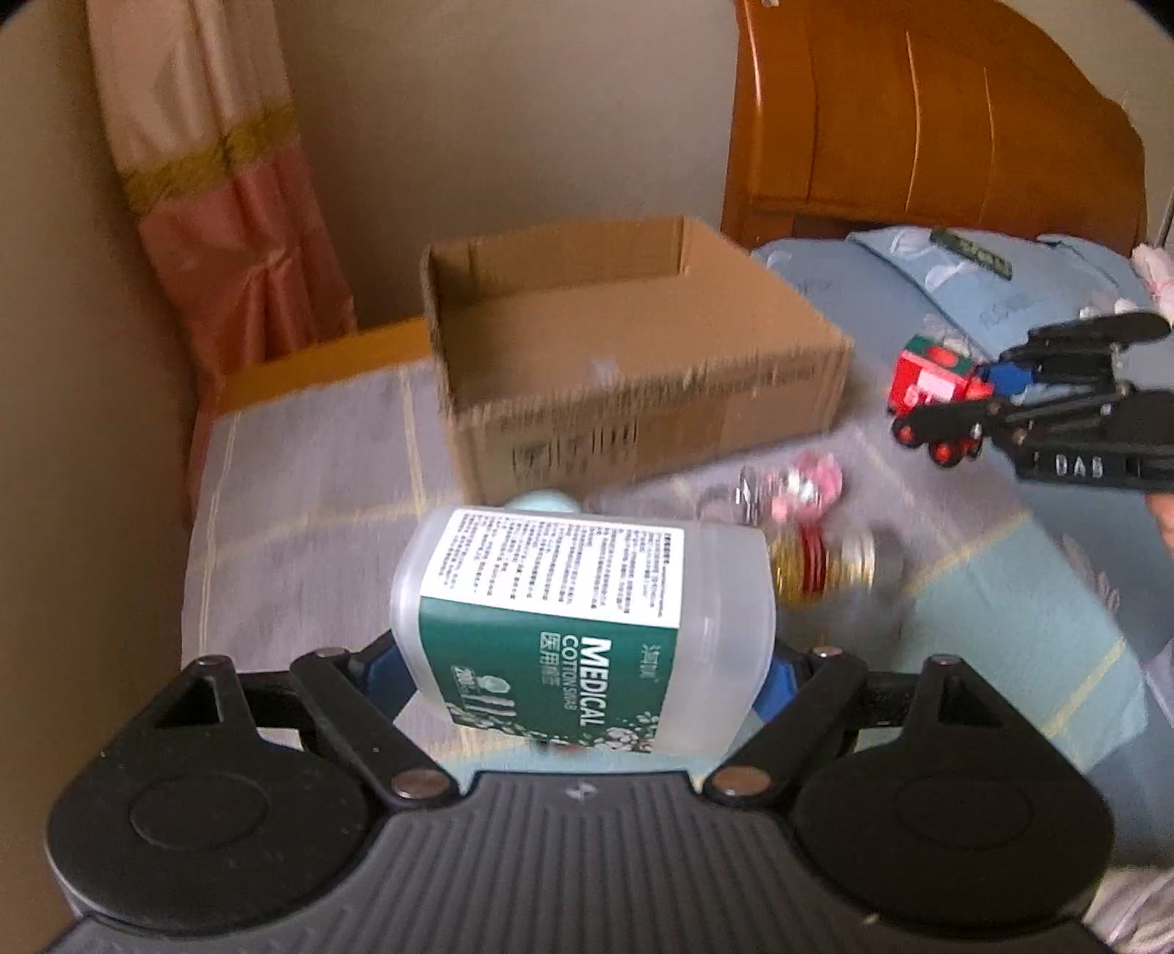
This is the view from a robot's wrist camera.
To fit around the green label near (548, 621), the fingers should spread 0.052 m.
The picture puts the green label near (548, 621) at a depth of 0.104 m.
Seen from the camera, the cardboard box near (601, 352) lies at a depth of 0.406 m.
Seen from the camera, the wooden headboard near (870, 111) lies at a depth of 0.686 m.
